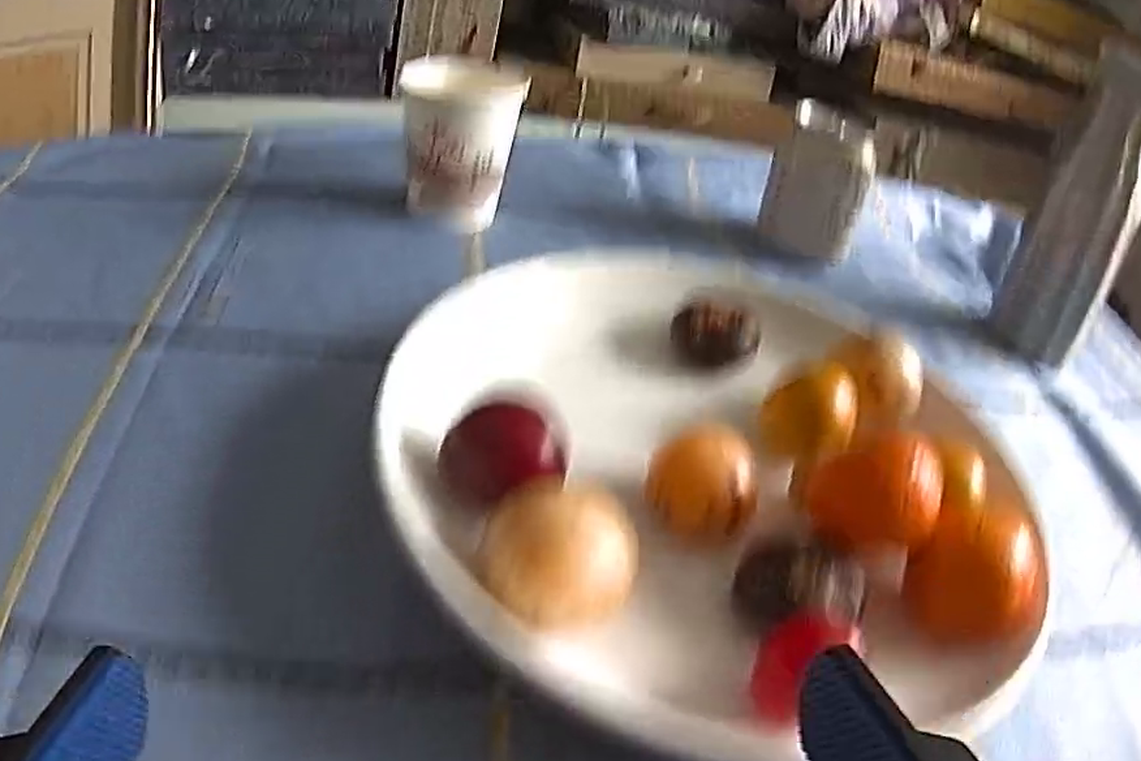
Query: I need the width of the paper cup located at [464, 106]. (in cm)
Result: Approx. 6.0 cm.
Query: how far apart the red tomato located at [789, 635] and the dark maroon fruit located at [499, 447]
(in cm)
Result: Approx. 10.4 cm.
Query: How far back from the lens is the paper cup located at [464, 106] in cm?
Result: Approx. 40.1 cm.
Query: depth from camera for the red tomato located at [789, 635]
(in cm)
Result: Approx. 20.5 cm.
